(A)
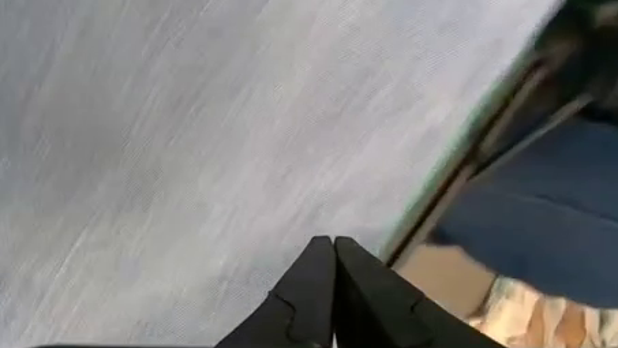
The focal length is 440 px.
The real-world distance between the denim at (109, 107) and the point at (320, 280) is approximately 9cm.
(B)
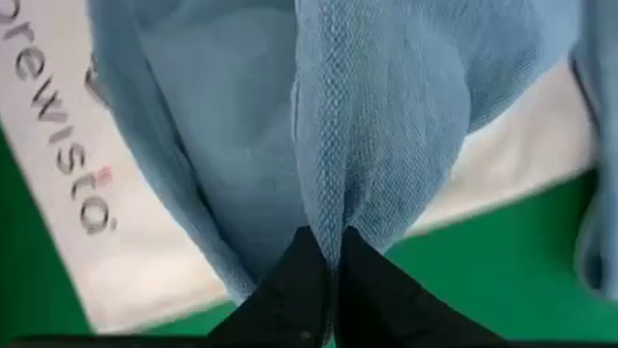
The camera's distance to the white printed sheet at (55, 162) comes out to 27cm.
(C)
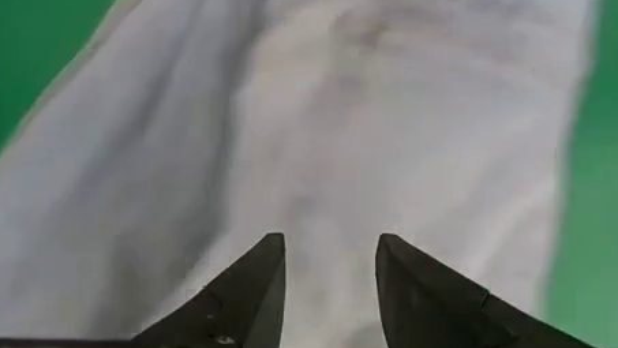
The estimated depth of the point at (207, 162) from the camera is 23cm.
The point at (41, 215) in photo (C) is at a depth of 22cm.
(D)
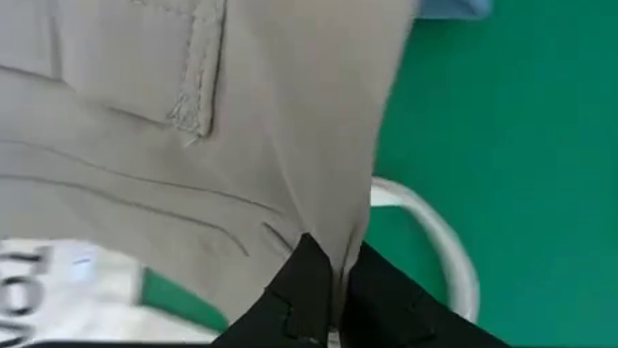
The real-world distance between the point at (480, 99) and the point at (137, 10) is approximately 25cm.
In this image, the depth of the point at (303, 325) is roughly 6cm.
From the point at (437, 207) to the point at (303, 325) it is 29cm.
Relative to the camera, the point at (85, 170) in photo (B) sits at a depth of 27cm.
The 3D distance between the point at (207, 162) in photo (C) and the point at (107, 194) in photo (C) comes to 6cm.
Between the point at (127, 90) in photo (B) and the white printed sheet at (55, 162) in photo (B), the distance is 8cm.
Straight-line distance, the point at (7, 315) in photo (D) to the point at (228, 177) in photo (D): 19cm.
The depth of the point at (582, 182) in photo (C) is 28cm.
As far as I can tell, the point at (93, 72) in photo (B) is 26cm from the camera.
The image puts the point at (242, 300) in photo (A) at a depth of 18cm.
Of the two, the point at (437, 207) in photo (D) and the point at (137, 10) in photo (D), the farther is the point at (437, 207) in photo (D).
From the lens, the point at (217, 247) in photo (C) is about 22cm away.
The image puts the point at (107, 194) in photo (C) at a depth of 23cm.
